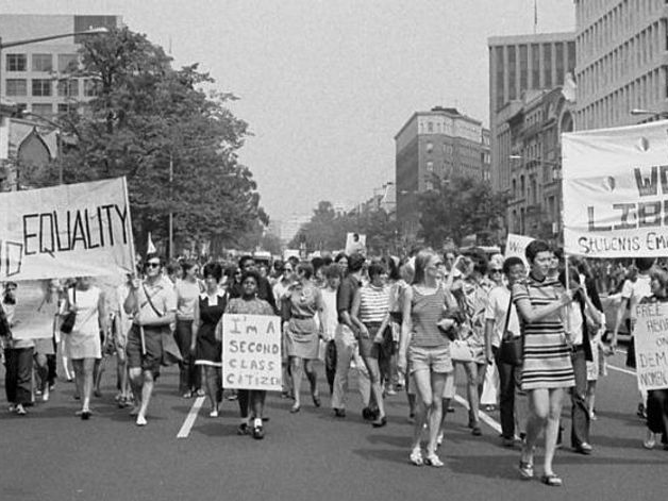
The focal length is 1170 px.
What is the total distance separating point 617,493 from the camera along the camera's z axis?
842 centimetres

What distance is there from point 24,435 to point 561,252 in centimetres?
624

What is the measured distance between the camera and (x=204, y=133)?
49607 mm

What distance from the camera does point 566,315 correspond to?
9.32m

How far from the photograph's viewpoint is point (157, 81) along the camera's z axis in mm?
45134

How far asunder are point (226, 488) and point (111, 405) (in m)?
6.08

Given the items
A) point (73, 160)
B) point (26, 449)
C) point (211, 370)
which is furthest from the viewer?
point (73, 160)

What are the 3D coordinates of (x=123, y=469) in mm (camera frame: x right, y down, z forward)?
(-1707, 1783, 9634)

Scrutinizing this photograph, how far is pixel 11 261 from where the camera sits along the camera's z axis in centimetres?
1288

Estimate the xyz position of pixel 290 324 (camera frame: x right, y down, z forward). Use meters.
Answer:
(-0.50, 0.88, 13.83)

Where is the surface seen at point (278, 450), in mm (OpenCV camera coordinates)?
(-505, 1817, 10686)

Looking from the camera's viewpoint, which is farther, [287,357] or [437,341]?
[287,357]

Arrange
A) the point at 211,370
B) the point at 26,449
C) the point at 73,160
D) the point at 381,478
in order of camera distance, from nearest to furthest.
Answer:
the point at 381,478 → the point at 26,449 → the point at 211,370 → the point at 73,160

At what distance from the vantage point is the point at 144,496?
8491mm

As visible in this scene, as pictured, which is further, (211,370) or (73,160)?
(73,160)

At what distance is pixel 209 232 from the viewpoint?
5520 centimetres

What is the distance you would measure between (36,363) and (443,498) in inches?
330

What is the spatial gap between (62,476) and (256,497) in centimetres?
188

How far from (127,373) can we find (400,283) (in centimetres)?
348

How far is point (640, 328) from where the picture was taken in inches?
425

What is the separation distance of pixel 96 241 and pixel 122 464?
144 inches

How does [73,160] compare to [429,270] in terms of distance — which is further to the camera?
[73,160]

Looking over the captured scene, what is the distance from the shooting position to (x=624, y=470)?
9.40 metres
